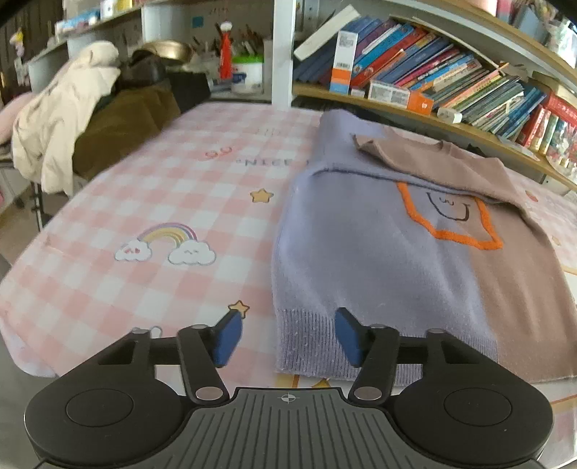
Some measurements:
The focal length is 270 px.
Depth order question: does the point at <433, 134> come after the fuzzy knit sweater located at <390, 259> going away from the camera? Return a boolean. True
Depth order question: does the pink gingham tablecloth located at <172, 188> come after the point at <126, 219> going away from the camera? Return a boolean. True
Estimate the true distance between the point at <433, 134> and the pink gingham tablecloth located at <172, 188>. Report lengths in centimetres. Roughly 72.0 centimetres in a straight line.
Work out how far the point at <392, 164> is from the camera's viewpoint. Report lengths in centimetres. Close to 32.8 centimetres.
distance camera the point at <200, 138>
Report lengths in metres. Roughly 0.404 metres from the viewpoint.
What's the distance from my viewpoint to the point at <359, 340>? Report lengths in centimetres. Close to 9.4 centimetres.
